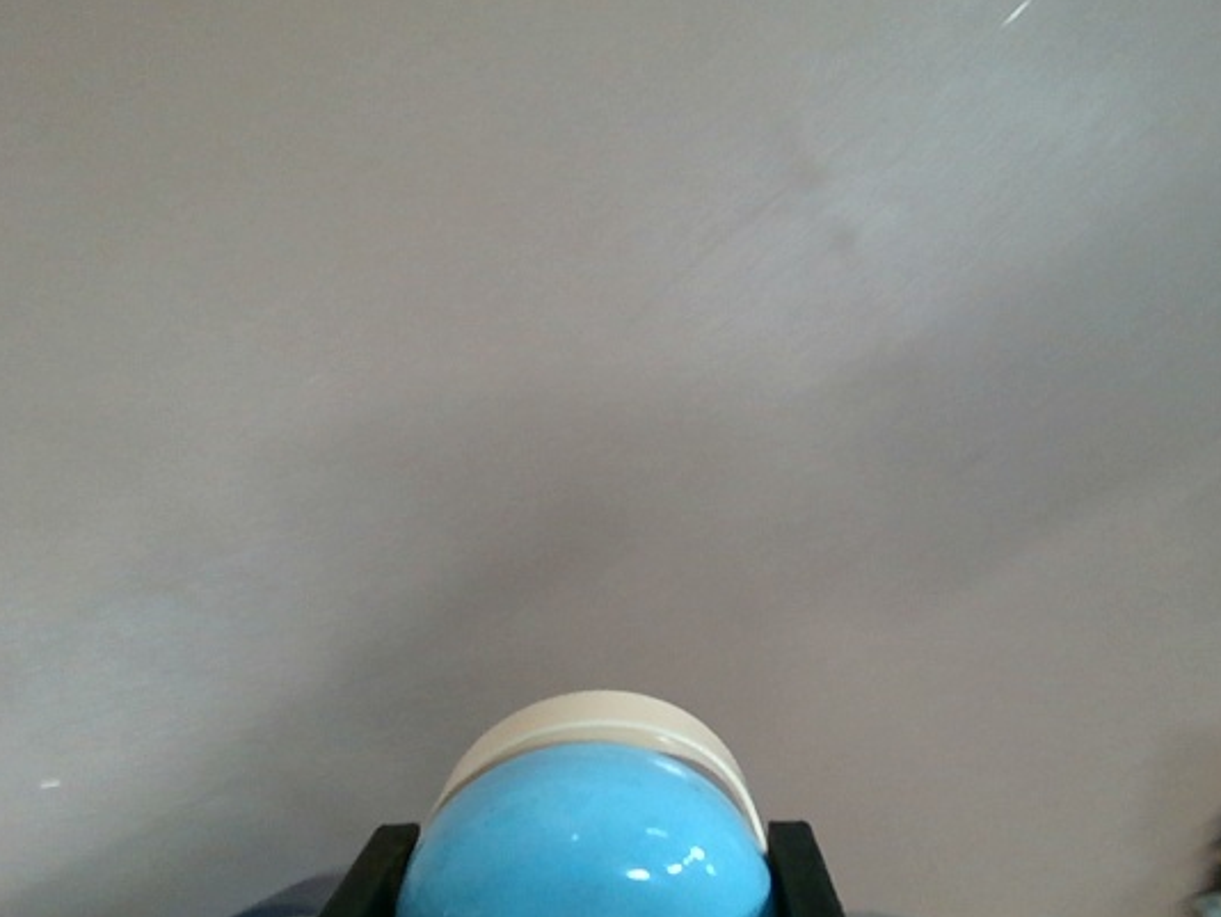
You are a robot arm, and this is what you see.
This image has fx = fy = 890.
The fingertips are 135 mm off the tabletop.
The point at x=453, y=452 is 0 mm above the tabletop.
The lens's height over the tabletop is 284 mm.
